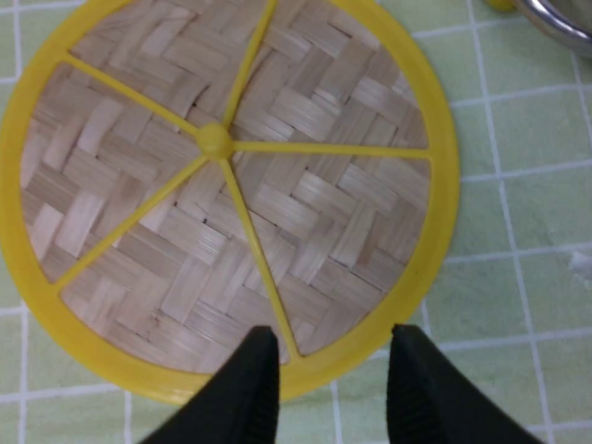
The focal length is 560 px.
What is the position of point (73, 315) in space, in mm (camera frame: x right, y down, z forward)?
(-96, 41, 247)

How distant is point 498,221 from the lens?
0.26 m

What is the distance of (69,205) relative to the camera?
0.25 m

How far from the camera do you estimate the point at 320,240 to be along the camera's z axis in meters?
0.24

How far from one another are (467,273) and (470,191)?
4.0cm

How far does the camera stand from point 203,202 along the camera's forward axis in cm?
24.2

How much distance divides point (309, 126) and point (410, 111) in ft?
0.16

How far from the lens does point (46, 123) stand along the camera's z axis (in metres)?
0.26

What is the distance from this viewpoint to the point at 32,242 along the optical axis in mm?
254

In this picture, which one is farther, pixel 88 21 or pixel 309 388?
pixel 88 21

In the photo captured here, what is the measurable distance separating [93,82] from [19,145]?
0.04m

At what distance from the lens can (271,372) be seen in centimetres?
9.8

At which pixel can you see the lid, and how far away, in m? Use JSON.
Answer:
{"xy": [217, 203], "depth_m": 0.242}

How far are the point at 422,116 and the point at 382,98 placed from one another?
20mm

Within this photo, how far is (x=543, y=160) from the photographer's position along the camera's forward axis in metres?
0.27

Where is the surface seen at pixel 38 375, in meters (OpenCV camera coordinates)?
(-0.114, 0.068, 0.254)
